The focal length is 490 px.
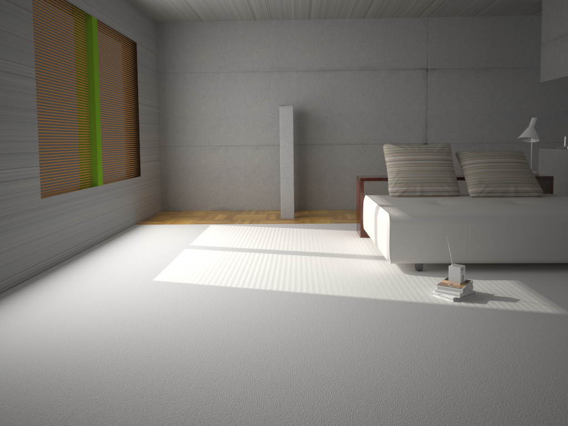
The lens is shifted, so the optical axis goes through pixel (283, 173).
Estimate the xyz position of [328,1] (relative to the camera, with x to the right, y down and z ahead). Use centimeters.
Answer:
(63, -246, 703)

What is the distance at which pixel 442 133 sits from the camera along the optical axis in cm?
810

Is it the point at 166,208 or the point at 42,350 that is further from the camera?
the point at 166,208

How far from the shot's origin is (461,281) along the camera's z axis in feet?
11.8

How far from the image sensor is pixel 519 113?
804 cm

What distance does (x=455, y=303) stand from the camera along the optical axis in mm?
3471

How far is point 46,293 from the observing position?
12.5 ft

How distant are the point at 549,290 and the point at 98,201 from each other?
4646mm

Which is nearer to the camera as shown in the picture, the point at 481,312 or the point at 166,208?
the point at 481,312

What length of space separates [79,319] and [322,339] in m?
1.62

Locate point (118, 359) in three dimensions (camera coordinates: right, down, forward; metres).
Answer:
(-0.89, 1.00, 2.64)

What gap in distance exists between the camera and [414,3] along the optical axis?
7164 mm

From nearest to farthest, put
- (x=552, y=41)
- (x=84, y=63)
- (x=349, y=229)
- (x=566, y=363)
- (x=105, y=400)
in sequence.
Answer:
(x=105, y=400)
(x=566, y=363)
(x=84, y=63)
(x=349, y=229)
(x=552, y=41)

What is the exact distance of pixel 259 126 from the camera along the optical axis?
8185mm

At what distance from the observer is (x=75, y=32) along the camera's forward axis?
17.4 feet

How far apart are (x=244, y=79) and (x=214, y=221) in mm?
2471

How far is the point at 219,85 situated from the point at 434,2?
357 centimetres

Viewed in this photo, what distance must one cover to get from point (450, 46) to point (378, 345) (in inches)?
253

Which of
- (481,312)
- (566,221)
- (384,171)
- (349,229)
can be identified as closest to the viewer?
(481,312)

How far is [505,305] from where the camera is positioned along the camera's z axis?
3413mm

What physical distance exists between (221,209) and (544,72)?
5.36 m

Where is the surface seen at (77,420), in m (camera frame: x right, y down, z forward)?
(-0.87, 1.04, 2.06)
